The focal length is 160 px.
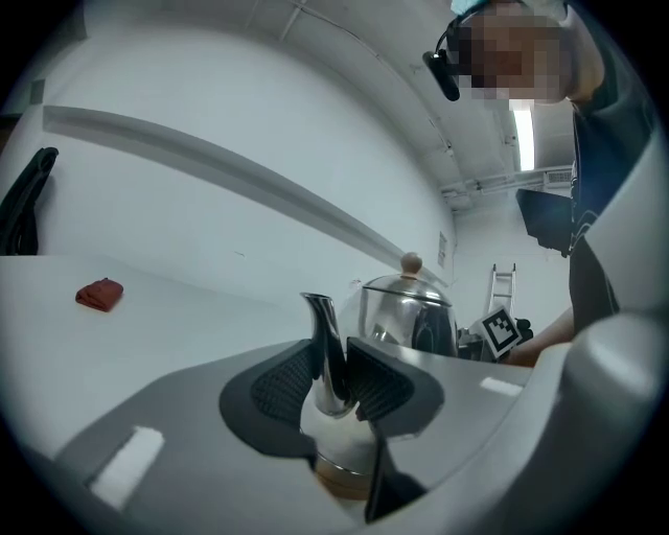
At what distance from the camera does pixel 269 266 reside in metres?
0.944

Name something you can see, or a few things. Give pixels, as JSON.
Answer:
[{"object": "curved spout", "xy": [326, 344]}]

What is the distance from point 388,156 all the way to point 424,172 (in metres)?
0.973

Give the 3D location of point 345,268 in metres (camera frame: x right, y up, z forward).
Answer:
(0.097, -0.022, 1.293)

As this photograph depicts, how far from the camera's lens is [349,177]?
1109 millimetres

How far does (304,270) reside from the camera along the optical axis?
1.086 metres

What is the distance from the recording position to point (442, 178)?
210.6 centimetres

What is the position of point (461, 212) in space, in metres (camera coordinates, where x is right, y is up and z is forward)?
(2.630, 1.090, 2.637)

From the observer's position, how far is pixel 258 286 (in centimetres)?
90.9

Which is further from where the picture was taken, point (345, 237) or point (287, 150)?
point (345, 237)

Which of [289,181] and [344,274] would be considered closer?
[289,181]

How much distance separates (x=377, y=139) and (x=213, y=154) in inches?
57.80

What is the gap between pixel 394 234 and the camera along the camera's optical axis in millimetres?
1445

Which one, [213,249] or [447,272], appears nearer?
[213,249]

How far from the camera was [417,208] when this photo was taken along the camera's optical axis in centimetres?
174.8

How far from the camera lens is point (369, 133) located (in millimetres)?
1256

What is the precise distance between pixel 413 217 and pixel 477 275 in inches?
72.81

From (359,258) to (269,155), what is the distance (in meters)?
1.035
